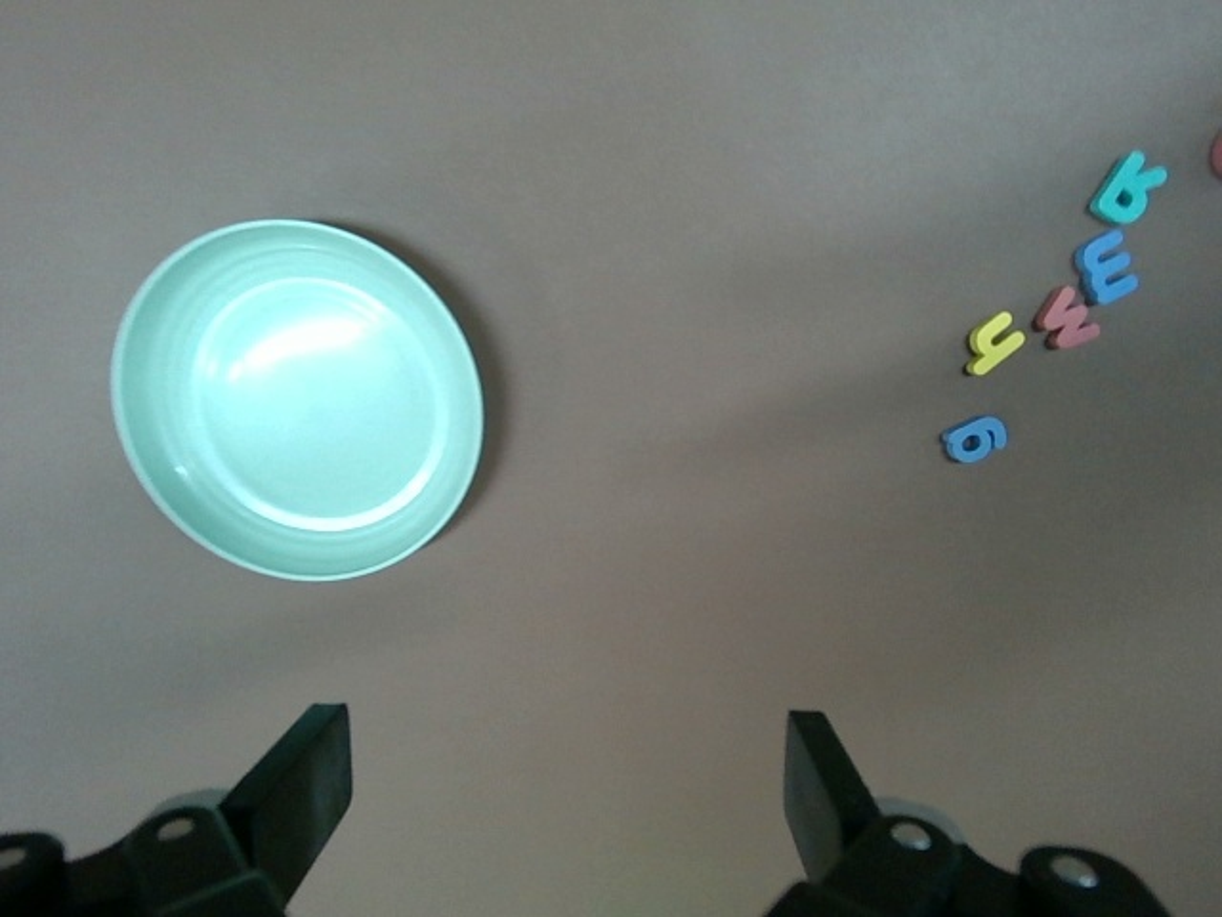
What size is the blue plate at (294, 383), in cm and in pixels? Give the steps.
Real size ≈ 19.8 cm
Opposite edges: (161, 264), (432, 536)
Size in the image = √((432 - 161)² + (536 - 264)²) = 384 px
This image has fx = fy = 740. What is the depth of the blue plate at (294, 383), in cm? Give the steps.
Distance from the camera = focal length × real size / size in the image = 740 × 19.8 / 384 = 38.2 cm
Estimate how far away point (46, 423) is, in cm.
42.4
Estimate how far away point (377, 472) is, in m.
0.431
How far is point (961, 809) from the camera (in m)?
0.511
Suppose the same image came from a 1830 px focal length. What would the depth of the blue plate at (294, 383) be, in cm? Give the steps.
Distance from the camera = focal length × real size / size in the image = 1830 × 19.8 / 384 = 94.4 cm
